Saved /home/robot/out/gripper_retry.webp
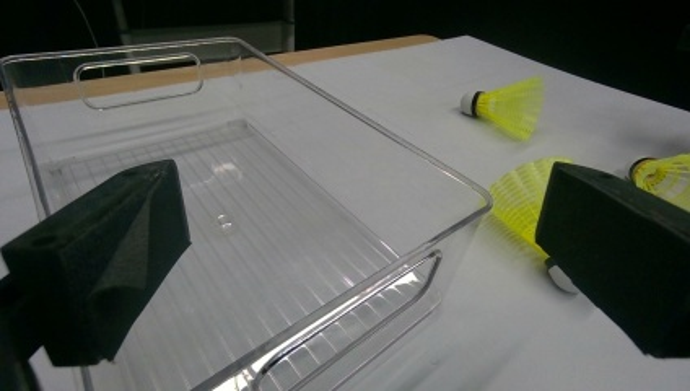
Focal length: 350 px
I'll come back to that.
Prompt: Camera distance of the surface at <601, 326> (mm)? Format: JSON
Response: {"estimate_mm": 329}

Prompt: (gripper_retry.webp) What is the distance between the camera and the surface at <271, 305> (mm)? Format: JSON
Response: {"estimate_mm": 304}

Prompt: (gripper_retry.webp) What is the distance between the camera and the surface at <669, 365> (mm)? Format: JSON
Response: {"estimate_mm": 304}

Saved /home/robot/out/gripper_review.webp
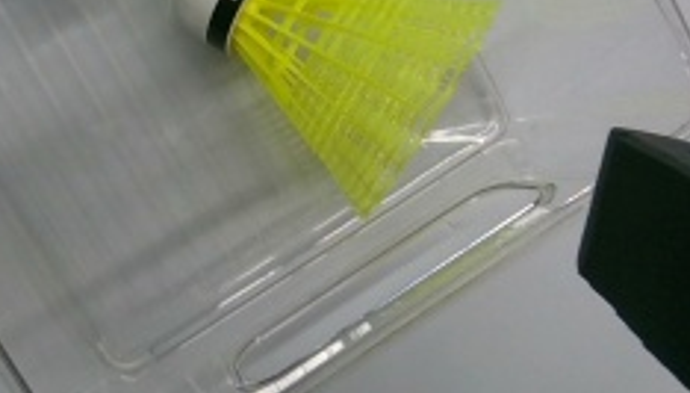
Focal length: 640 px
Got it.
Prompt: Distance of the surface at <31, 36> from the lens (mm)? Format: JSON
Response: {"estimate_mm": 193}

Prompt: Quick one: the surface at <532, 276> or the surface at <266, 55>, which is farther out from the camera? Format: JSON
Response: {"estimate": "surface at <532, 276>"}

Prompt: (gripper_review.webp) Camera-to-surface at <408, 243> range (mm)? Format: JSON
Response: {"estimate_mm": 244}

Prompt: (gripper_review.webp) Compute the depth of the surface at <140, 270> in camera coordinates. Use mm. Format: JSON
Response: {"estimate_mm": 199}

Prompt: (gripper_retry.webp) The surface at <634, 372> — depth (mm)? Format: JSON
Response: {"estimate_mm": 297}

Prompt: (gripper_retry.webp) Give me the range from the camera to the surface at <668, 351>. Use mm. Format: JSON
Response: {"estimate_mm": 65}

